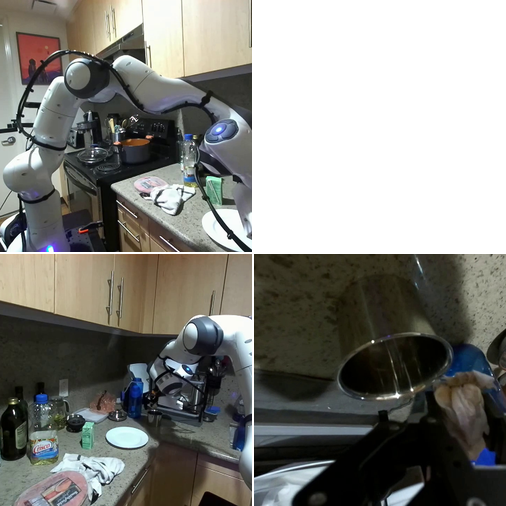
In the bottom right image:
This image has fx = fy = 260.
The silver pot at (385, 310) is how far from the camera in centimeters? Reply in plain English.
The distance between the camera and the silver pot at (385, 310) comes out to 21 centimeters.

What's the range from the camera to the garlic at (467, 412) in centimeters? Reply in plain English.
The garlic at (467, 412) is at a depth of 14 centimeters.

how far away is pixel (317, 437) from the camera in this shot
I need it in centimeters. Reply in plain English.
The depth at pixel (317, 437) is 38 centimeters.

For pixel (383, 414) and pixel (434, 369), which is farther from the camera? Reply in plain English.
Between pixel (383, 414) and pixel (434, 369), the more distant from the lens is pixel (383, 414).

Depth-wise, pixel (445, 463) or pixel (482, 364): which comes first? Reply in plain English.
The nearer to the camera, of pixel (445, 463) and pixel (482, 364), is pixel (445, 463).

